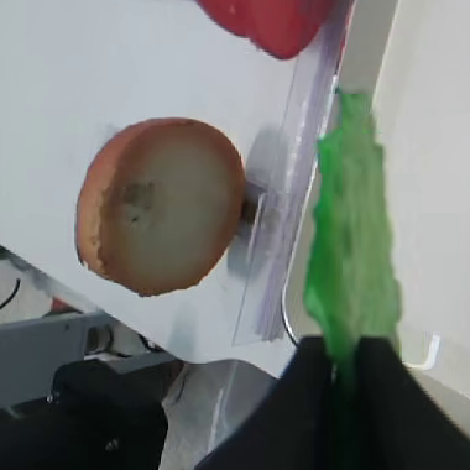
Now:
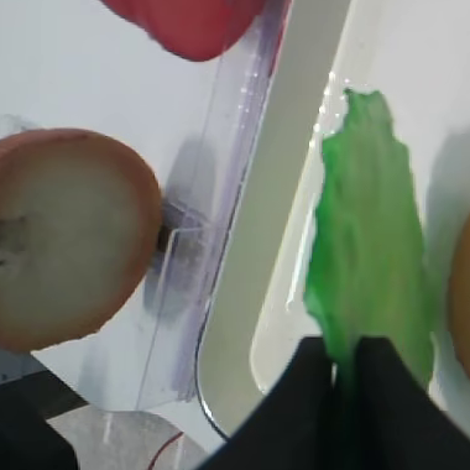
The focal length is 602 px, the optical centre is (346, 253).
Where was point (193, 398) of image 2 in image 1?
[276, 338]
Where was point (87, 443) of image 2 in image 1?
hidden
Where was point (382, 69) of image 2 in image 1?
[423, 58]
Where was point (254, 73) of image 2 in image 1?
[319, 70]
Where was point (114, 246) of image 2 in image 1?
[211, 212]
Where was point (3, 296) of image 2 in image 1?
[136, 246]
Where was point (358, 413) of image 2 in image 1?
on the gripper
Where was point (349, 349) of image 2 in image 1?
on the gripper
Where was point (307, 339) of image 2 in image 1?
on the gripper
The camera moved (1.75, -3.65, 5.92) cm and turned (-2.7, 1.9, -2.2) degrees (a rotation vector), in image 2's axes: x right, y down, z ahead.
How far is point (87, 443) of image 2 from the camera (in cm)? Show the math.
In image 1: hidden, so can't triangulate
Depth ≈ 188.2 cm
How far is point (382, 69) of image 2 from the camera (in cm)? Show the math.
In image 1: (423, 58)
Lens distortion: small
Without the rotation = (423, 58) rotated by (2.7, -1.9, 2.2) degrees = (412, 30)
Parallax in y = 30 - 69 = -39 px
Pixels from centre = 30 - 253 = -223 px
Depth = (focal length · move down - pixels from centre · move ahead) / parallax = (602 · (-3.65) - (-223) · 5.92) / (-39) = (-2197.3 - (-1320.16)) / (-39) = -877.14 / (-39) = 22.5 cm
